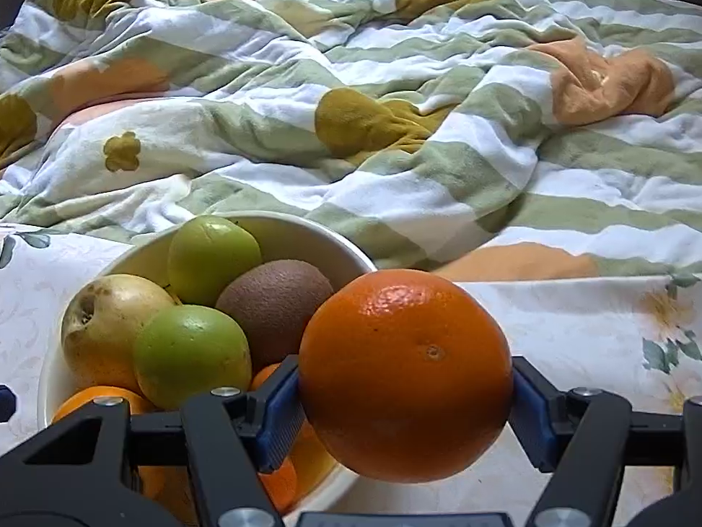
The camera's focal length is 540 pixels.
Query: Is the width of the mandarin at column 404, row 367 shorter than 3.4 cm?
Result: No.
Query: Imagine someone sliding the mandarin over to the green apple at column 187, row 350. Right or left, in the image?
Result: Left.
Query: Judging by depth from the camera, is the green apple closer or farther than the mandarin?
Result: Farther.
